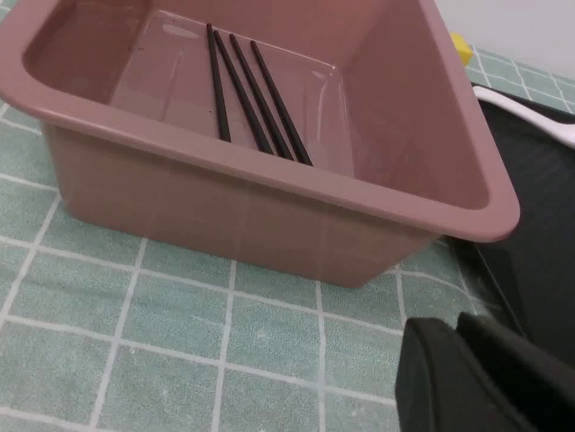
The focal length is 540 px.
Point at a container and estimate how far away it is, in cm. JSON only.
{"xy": [244, 162], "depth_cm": 20.1}
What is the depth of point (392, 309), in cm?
29.3
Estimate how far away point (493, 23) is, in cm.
57.3
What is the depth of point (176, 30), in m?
0.428
